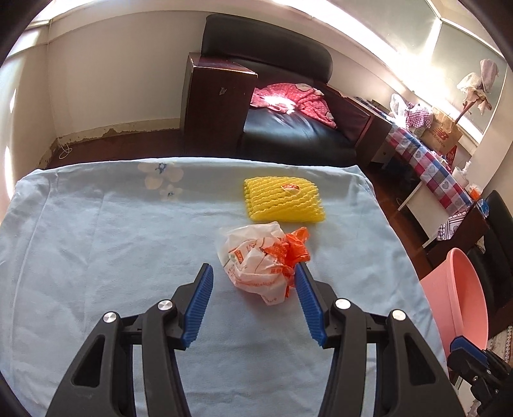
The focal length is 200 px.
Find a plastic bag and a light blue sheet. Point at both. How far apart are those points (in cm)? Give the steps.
Plastic bag: at (259, 258), depth ≈ 12.2 cm
Light blue sheet: at (89, 242), depth ≈ 12.6 cm
Gap across the image ≈ 14.5 cm
Depth gap = 12.6 - 12.2 = 0.4 cm
Straight-line distance = √(gap across the image² + depth gap²) = √(14.5² + 0.4²) = 14.5 cm
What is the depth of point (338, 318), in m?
0.070
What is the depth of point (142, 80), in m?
0.798
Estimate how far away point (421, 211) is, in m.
1.068
